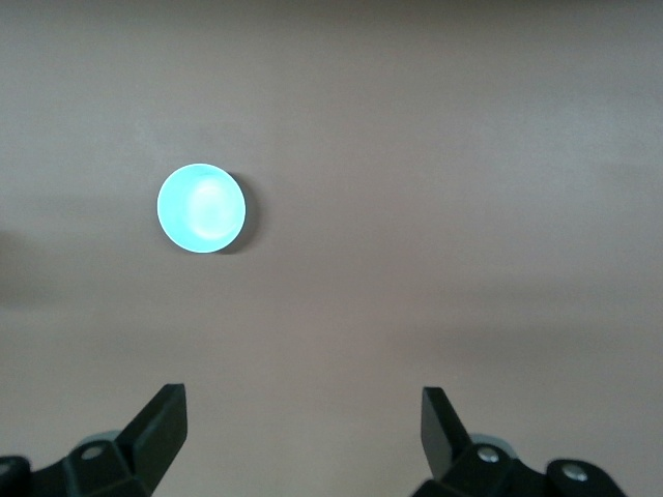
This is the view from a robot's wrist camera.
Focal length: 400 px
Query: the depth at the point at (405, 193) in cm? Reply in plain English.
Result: It's about 57.9 cm away.
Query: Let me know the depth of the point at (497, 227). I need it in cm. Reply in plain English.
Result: Roughly 58.4 cm.
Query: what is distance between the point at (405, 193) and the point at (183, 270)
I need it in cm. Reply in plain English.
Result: About 34.7 cm apart.
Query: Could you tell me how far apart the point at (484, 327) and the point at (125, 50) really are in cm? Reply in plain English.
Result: The distance is about 65.6 cm.
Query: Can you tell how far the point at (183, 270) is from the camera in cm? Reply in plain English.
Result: I'd say 59.8 cm.
